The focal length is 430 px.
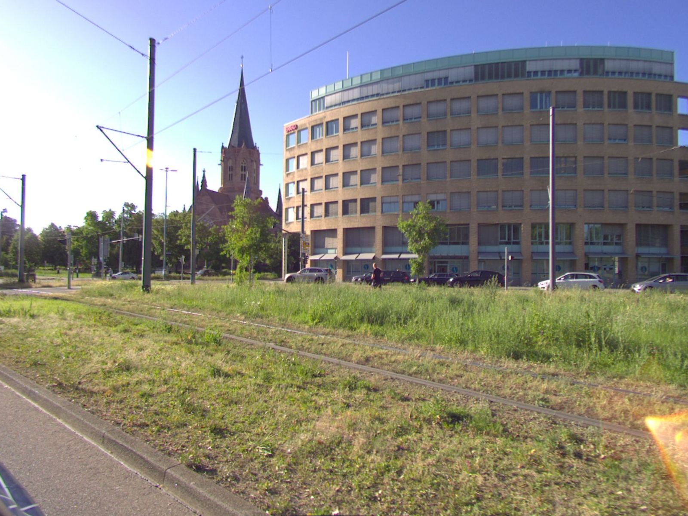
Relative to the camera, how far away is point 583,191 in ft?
154

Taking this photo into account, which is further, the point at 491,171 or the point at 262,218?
the point at 491,171

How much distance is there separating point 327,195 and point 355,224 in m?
5.98

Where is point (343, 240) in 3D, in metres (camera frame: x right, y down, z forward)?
(-0.13, -2.15, 54.83)

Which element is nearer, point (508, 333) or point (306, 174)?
point (508, 333)

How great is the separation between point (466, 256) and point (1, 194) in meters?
42.2

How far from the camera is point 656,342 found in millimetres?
7502

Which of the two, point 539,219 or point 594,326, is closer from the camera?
point 594,326

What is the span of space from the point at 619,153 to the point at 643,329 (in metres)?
46.3

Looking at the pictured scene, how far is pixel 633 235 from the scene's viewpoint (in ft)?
153

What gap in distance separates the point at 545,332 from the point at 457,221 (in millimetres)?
42490

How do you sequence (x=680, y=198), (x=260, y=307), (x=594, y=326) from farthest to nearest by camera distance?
(x=680, y=198)
(x=260, y=307)
(x=594, y=326)

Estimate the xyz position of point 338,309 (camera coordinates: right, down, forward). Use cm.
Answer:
(-14, 126, 1074)

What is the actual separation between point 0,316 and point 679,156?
60.1 metres

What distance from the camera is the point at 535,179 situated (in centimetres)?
4711

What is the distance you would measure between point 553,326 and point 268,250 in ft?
48.8

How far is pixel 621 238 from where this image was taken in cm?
4811

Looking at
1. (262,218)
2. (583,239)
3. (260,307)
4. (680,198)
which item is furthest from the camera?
(680,198)

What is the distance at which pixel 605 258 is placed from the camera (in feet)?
150

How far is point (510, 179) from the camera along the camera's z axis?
47521 mm

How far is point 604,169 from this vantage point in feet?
154

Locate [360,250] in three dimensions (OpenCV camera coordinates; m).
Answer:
(2.11, -0.99, 53.84)

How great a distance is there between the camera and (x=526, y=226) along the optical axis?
154 ft
